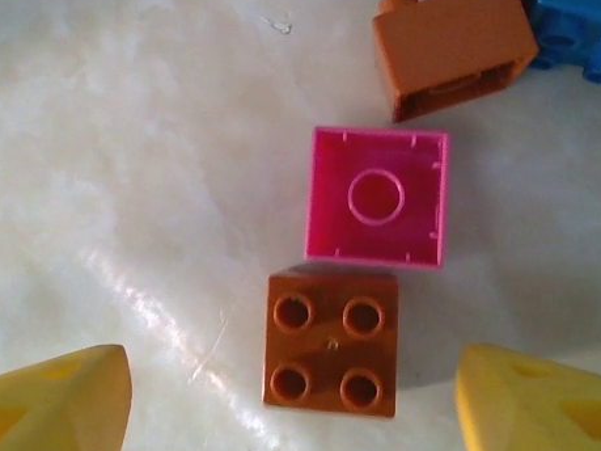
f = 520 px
How wide must the gripper open to fit around the orange brick near (333, 321) in centimeters? Round it.
Answer:
3 centimetres
Straight-line distance, the magenta brick near (376, 199) to the orange brick near (333, 321) in centimeters? Round it.
Answer:
3 centimetres
